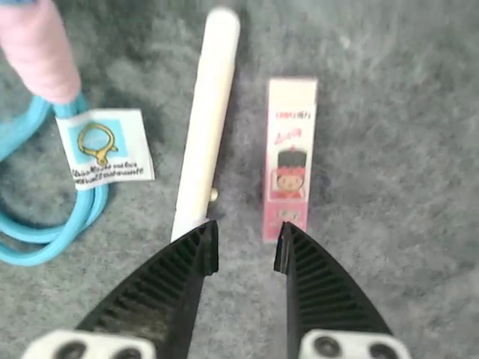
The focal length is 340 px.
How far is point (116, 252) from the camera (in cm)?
14.5
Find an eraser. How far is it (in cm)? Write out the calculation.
Pixel: (292, 95)
Endpoints: (286, 221), (293, 78)
Span in pixels = sqrt((293 - 286)^2 + (221 - 78)^2) = 143 px
Actual span: about 5.0 cm
Distance from the camera = focal length * actual span / span in pixels = 340 * 5.0 / 143 = 11.9 cm
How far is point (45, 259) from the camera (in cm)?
14.2
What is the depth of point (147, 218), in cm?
13.9
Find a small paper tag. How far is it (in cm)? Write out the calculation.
Pixel: (105, 145)
Endpoints: (97, 109), (113, 181)
Span in pixels = sqrt((113 - 97)^2 + (181 - 109)^2) = 74 px
Actual span: about 2.8 cm
Distance from the camera = focal length * actual span / span in pixels = 340 * 2.8 / 74 = 12.9 cm
